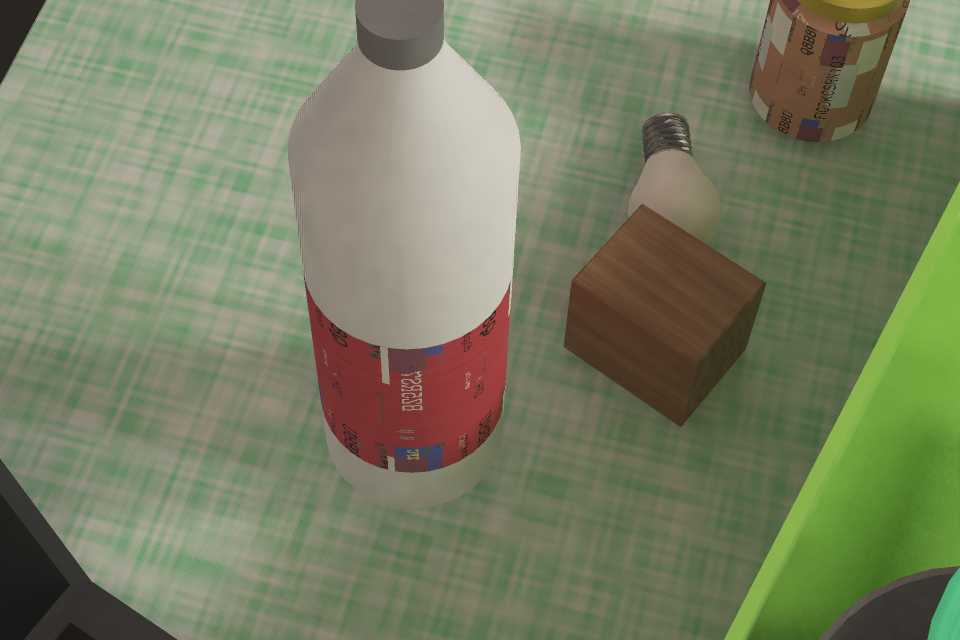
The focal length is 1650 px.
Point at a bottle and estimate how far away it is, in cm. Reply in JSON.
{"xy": [407, 256], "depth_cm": 60.9}
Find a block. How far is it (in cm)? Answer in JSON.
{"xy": [661, 313], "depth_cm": 78.3}
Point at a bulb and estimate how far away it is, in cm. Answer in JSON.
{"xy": [675, 179], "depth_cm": 84.5}
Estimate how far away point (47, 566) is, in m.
0.74
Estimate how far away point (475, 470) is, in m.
0.79
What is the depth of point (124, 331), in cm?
84.9
